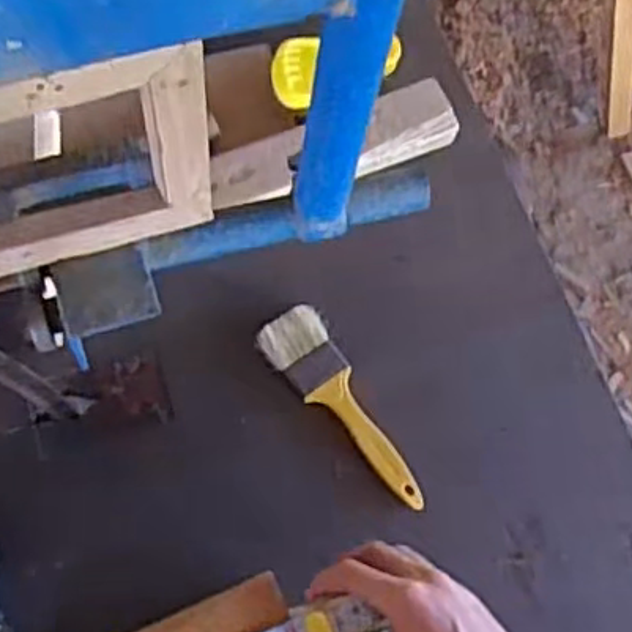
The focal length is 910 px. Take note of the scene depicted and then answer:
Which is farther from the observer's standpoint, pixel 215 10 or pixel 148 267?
pixel 148 267

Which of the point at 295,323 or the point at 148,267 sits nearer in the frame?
the point at 148,267

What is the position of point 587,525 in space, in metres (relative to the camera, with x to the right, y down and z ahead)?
(0.204, 0.158, 0.712)

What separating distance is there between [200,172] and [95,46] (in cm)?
21.1

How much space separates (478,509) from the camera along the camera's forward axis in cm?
71.0

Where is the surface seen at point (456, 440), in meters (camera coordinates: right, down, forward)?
(0.109, 0.097, 0.726)

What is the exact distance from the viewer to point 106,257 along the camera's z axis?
1.624 ft

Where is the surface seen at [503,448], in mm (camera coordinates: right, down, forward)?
(146, 102, 726)

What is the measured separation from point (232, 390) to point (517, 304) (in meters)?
0.242

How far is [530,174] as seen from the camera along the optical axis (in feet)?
5.599

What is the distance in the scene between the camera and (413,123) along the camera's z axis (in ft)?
2.523

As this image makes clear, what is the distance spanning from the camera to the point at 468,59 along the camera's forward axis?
173.5 centimetres

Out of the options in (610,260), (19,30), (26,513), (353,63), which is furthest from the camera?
(610,260)

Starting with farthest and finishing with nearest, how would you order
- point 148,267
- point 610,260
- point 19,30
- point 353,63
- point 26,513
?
1. point 610,260
2. point 26,513
3. point 148,267
4. point 353,63
5. point 19,30

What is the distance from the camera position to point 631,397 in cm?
155.9

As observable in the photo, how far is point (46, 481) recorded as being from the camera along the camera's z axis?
0.674 meters

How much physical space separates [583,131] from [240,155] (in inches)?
46.65

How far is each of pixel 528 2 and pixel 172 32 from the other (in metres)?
1.730

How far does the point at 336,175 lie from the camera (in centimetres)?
46.1

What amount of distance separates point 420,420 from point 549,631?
0.579 feet

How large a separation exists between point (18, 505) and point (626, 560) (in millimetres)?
454

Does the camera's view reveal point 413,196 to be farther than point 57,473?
No

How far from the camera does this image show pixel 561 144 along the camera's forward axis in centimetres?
173.4
